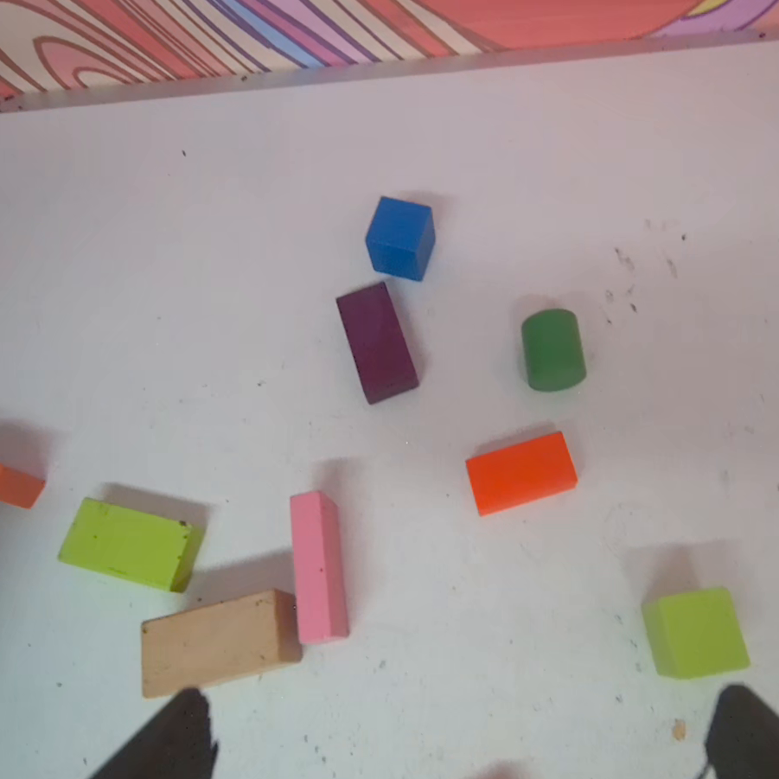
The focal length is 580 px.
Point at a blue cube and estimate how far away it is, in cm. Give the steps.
Location: (404, 226)
Edges: (368, 231), (432, 245)
Apparent size = √((432 − 368)² + (245 − 231)²) = 66 px
Physical size ≈ 3.6 cm
Distance = focal length × physical size ÷ apparent size = 580 × 3.6 ÷ 66 = 31.6 cm
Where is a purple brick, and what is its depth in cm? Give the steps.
Location: (380, 353)
Edges: (359, 290), (394, 394)
Apparent size = √((394 − 359)² + (394 − 290)²) = 110 px
Physical size ≈ 6.1 cm
Distance = focal length × physical size ÷ apparent size = 580 × 6.1 ÷ 110 = 32.2 cm
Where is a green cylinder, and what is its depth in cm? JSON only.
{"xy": [553, 353], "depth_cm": 29.5}
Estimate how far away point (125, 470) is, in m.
0.314
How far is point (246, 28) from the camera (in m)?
0.420
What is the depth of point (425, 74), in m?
0.410
